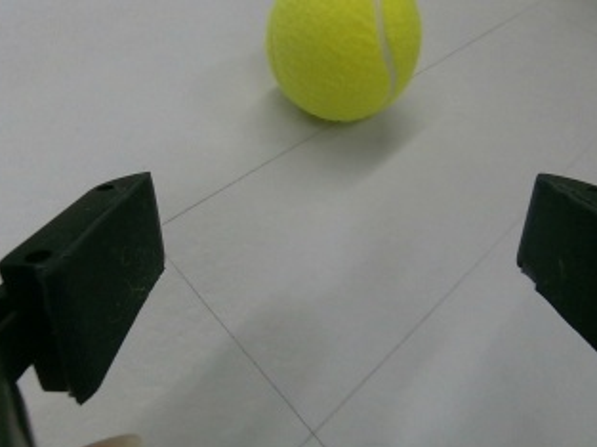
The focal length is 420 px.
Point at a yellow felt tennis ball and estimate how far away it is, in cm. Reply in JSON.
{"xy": [344, 42], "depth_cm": 15.2}
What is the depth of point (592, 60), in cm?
25.7
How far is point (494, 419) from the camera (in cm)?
13.3
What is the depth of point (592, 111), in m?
0.227
